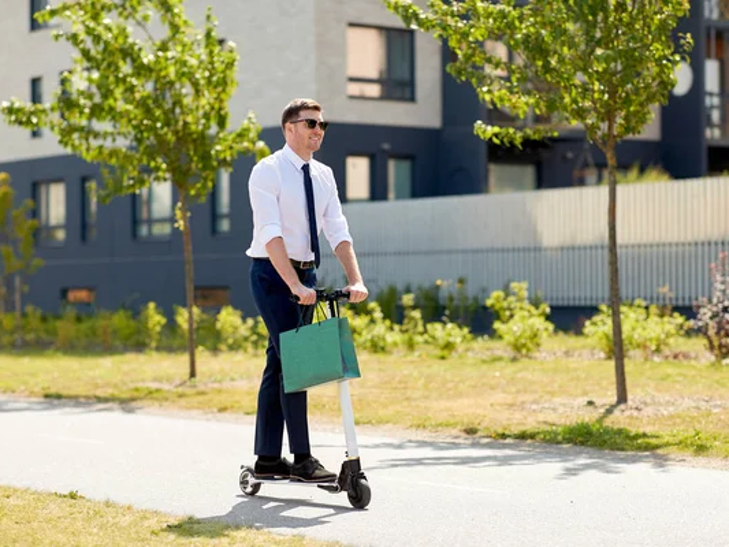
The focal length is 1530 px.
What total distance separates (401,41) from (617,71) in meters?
21.0

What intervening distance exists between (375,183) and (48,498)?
25.7 metres

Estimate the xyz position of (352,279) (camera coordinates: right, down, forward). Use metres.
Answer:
(-0.07, 0.03, 8.46)

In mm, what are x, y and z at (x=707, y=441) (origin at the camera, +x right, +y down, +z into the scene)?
(2627, 1282, 11695)

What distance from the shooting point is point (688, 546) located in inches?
286

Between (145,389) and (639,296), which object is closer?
(145,389)

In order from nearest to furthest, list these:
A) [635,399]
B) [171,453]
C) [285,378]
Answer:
[285,378] < [171,453] < [635,399]

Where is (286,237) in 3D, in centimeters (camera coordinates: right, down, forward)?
(-43, -20, 848)

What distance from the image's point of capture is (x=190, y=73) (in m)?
18.6

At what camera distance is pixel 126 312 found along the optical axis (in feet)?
93.4

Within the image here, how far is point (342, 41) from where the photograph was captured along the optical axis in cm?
3341

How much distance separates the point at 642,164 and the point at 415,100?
622 cm

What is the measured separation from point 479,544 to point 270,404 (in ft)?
5.97

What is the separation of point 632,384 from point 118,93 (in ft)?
23.3

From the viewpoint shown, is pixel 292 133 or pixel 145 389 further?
pixel 145 389

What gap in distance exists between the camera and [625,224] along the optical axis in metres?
27.2

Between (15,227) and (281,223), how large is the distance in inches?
968

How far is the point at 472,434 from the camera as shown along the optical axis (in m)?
13.1

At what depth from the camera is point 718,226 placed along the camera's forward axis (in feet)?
83.8

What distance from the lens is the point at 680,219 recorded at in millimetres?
26218

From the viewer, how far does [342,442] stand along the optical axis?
12180mm

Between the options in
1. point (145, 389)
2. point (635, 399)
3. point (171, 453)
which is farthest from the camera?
point (145, 389)

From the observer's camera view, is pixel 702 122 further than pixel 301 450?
Yes
